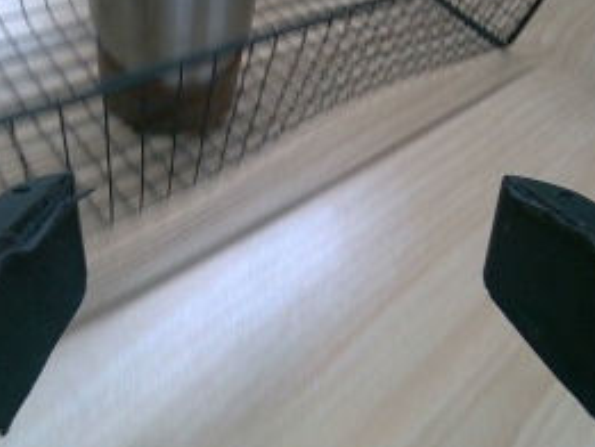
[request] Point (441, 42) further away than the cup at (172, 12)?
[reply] yes
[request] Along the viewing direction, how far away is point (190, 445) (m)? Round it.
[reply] Maybe 0.17 metres.
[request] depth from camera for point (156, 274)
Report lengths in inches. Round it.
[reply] Roughly 8 inches.
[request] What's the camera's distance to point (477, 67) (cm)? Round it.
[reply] Its depth is about 34 centimetres.
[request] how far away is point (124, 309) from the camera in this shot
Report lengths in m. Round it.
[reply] It's about 0.19 metres away.
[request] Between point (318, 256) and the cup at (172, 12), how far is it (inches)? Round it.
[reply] Estimated: 5 inches.
